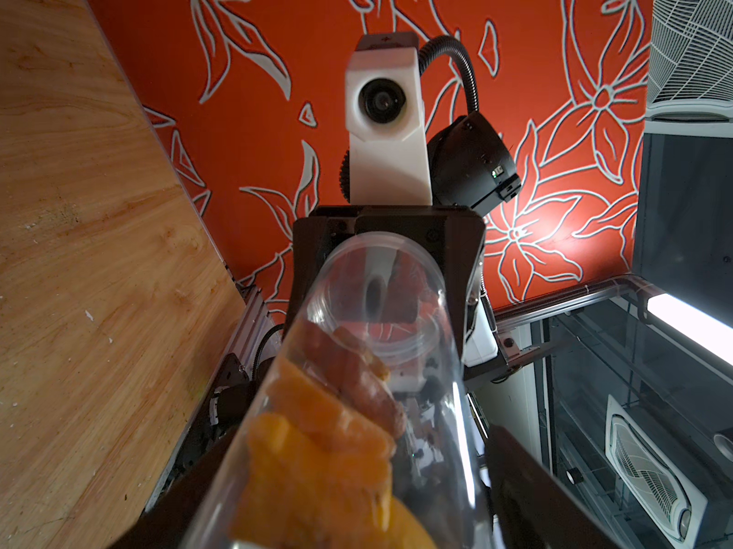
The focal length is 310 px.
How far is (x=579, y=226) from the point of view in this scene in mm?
741

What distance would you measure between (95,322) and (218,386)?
0.211 metres

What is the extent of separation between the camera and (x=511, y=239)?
745 mm

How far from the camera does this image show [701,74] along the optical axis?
4.738ft

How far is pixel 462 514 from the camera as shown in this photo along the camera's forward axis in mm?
74

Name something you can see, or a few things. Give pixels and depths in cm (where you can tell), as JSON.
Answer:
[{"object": "cookies", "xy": [324, 428]}, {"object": "strip light", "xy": [724, 347], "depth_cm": 56.5}, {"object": "ceiling vent", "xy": [717, 51], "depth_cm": 136.0}]

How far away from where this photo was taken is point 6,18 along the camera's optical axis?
0.321 metres

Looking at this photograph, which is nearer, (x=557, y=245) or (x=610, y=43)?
(x=610, y=43)

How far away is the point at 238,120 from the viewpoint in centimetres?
59.7

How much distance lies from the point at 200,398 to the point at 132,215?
10.40 inches

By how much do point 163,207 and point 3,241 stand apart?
0.232 meters

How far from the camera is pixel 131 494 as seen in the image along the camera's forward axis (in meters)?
0.321

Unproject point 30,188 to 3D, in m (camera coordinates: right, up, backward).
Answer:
(-0.336, 0.081, -0.301)

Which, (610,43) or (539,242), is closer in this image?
(610,43)

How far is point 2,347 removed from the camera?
0.249 metres

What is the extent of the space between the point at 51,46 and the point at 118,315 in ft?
1.057

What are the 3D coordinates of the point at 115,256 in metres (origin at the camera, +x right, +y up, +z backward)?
(-0.311, 0.021, -0.376)

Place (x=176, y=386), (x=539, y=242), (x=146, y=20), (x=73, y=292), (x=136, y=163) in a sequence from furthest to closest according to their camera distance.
(x=539, y=242) → (x=146, y=20) → (x=136, y=163) → (x=176, y=386) → (x=73, y=292)
